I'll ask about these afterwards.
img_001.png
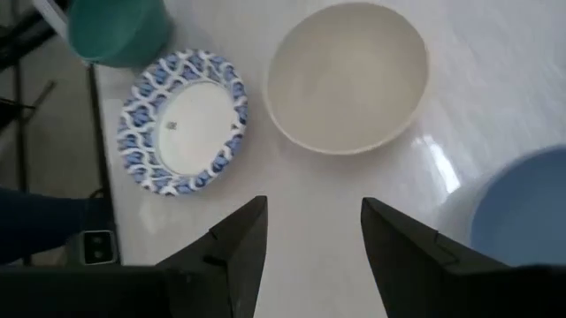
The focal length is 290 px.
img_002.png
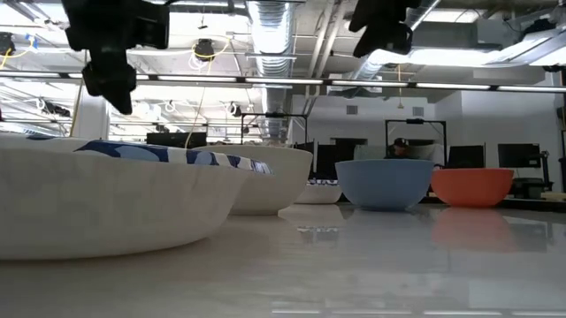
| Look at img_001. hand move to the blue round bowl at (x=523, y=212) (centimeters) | right: 19.1 / down: 7.1 / forward: 11.5 |
